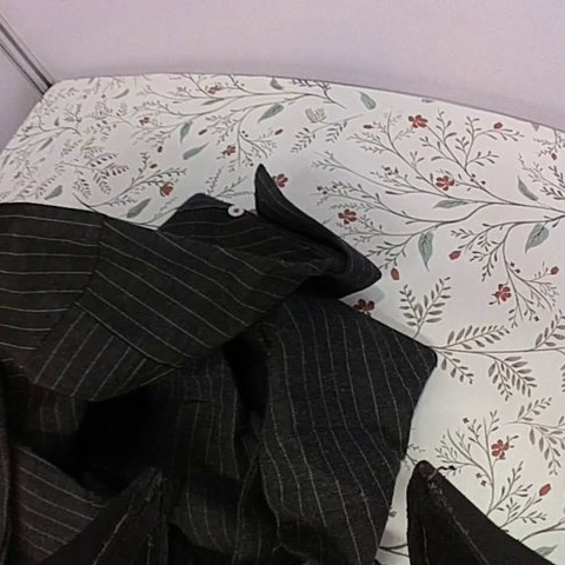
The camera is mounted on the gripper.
distance from fingertips to the cloth near x=270, y=444: 113mm
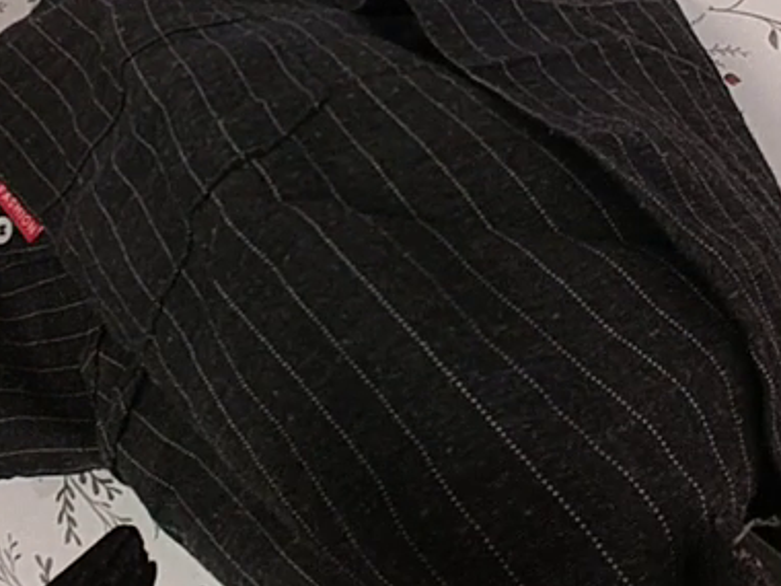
distance from fingertips to the cloth near x=397, y=266: 65mm
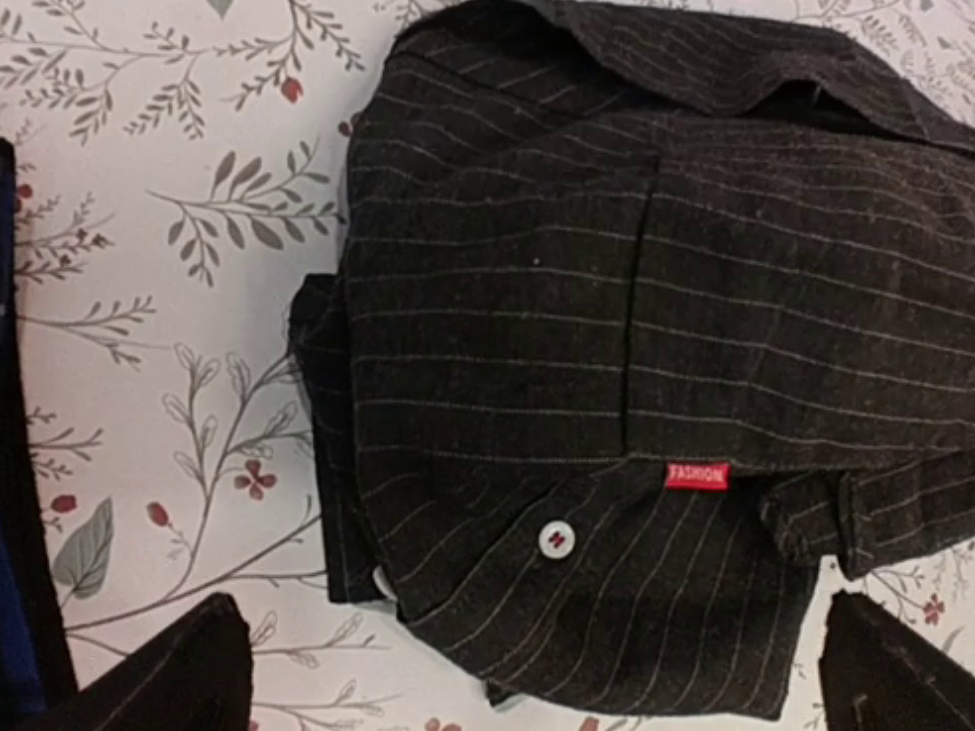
distance from fingertips to the cloth near x=652, y=238: 100mm
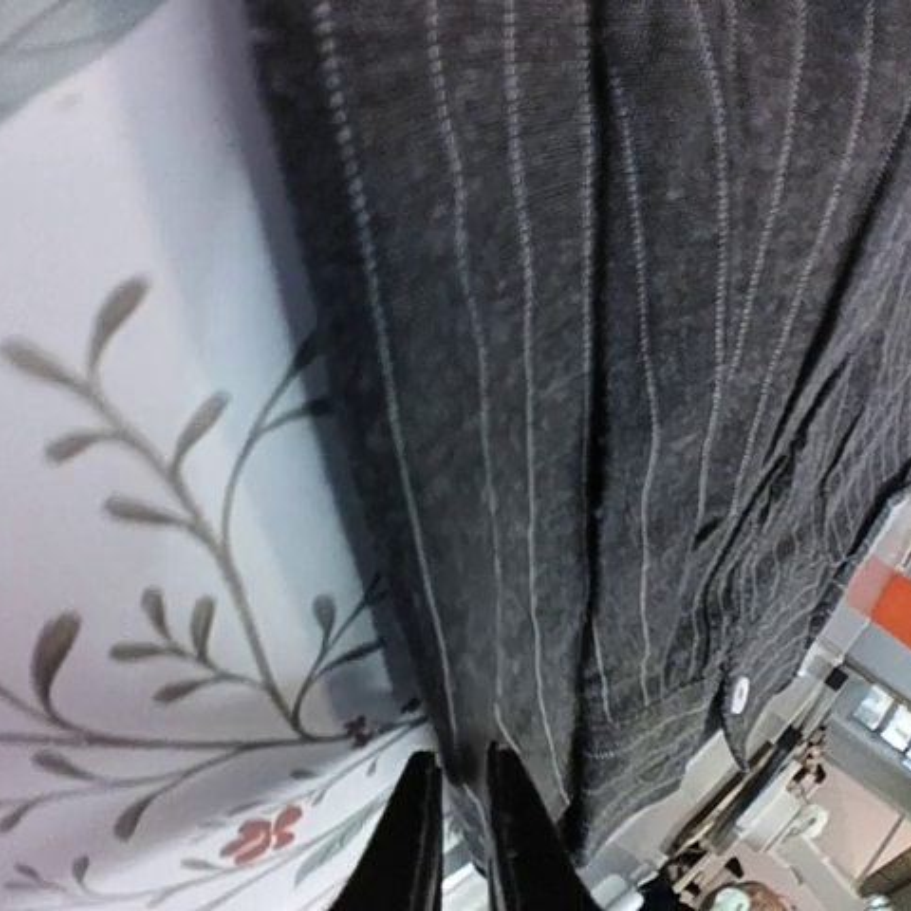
distance from fingertips to the cloth near x=669, y=274: 80mm
